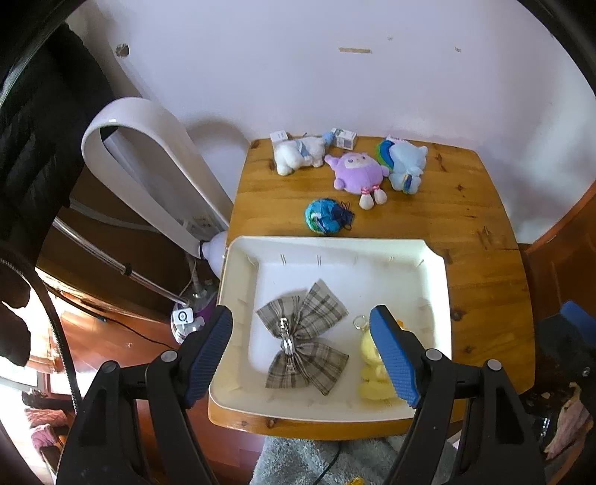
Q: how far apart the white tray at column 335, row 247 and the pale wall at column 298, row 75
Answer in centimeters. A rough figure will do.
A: Somewhere around 36 cm.
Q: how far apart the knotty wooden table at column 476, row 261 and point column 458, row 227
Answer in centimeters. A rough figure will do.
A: Somewhere around 8 cm.
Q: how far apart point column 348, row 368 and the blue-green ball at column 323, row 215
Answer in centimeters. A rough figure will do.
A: Somewhere around 24 cm.
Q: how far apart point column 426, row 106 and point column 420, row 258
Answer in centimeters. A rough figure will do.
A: Somewhere around 35 cm.
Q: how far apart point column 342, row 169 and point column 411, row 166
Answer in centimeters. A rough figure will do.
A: Somewhere around 14 cm.
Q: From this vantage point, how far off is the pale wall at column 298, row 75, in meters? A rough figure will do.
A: 0.36 m from the camera.
